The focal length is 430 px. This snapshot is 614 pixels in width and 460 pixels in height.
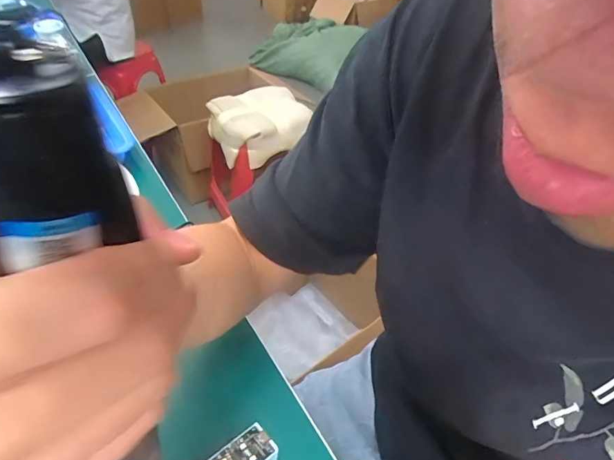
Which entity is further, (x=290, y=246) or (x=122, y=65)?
(x=122, y=65)

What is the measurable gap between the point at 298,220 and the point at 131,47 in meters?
1.70

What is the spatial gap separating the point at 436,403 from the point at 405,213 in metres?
0.18

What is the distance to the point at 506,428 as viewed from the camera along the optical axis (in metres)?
0.31

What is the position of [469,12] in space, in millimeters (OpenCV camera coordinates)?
(94, -127, 254)

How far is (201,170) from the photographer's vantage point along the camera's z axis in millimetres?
1665

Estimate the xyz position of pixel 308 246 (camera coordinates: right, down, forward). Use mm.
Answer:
(1, 12, 326)

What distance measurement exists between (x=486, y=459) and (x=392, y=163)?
250mm

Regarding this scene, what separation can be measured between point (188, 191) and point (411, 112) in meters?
1.49

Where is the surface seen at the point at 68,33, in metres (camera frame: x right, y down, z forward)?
(-0.499, -0.411, 0.879)

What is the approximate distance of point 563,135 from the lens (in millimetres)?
87

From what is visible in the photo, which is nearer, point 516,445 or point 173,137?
point 516,445

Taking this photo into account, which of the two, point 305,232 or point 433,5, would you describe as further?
point 305,232

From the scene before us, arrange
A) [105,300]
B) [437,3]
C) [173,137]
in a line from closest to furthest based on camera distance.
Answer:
1. [105,300]
2. [437,3]
3. [173,137]

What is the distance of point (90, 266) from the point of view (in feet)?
0.32

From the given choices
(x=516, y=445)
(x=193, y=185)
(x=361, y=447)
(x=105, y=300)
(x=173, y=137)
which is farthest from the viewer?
(x=193, y=185)

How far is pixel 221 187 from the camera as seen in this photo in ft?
5.43

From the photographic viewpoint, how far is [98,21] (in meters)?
1.48

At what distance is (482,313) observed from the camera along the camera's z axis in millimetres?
293

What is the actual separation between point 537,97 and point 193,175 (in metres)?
1.65

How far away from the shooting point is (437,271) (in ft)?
1.01

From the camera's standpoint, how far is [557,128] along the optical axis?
0.09 m

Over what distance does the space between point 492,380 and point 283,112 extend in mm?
1261
